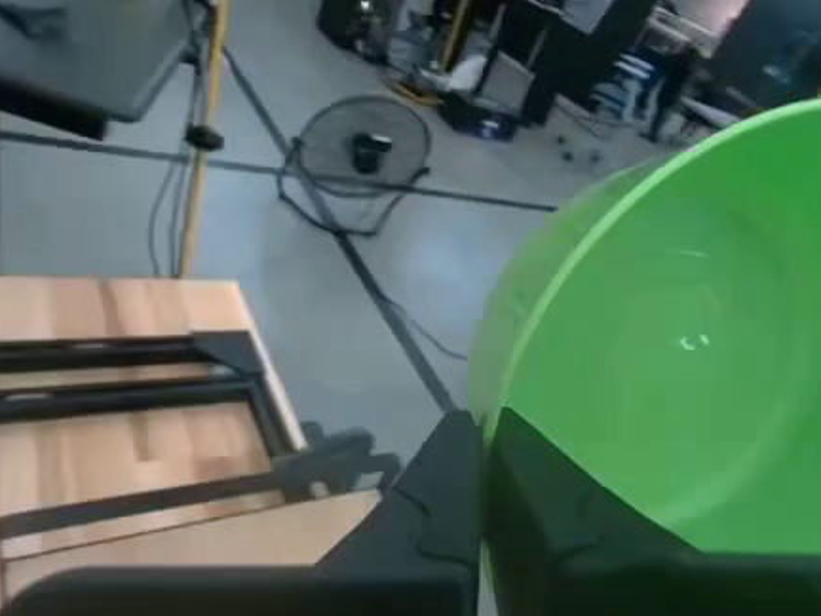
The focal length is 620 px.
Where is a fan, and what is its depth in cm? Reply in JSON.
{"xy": [360, 147], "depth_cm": 251.8}
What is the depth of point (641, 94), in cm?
471.3
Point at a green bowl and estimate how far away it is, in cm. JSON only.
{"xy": [753, 337], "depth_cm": 15.7}
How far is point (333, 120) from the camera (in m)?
2.455
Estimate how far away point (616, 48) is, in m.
4.622
